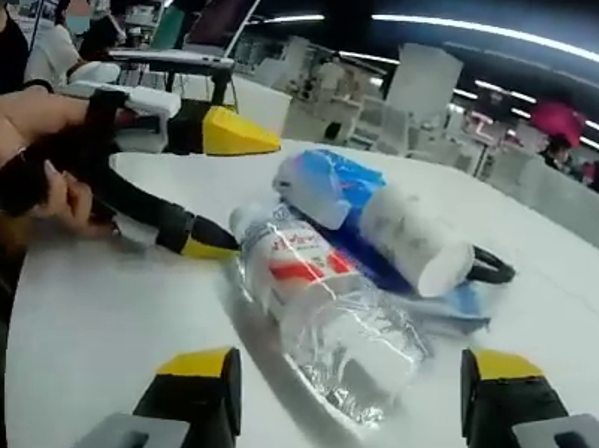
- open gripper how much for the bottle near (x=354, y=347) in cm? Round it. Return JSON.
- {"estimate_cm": 6}
